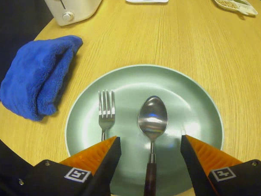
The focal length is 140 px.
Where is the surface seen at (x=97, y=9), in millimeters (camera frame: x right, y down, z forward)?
(-119, -305, 339)

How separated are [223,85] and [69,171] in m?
0.238

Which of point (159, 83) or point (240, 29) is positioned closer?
point (159, 83)

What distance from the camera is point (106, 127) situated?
0.188 m

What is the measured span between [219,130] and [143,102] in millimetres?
110

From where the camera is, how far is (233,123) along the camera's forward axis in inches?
6.37

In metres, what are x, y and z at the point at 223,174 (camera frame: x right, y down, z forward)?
(0.056, 0.062, 0.061)

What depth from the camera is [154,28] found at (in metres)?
0.263

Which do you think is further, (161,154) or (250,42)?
(250,42)

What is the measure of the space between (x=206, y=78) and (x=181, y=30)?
0.140 metres

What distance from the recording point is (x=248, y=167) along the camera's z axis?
0.057 meters

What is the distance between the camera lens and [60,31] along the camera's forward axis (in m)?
0.321

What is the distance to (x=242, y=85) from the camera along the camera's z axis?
178mm

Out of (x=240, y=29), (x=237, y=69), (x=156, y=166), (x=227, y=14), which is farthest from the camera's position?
(x=227, y=14)

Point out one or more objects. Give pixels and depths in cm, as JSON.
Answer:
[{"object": "wooden tabletop", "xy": [175, 40], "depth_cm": 24.0}, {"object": "round pale-green plate", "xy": [192, 104], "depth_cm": 17.7}]

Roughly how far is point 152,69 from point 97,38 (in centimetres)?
17.5

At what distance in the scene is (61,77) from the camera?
207 millimetres

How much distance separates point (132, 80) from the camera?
8.07 inches
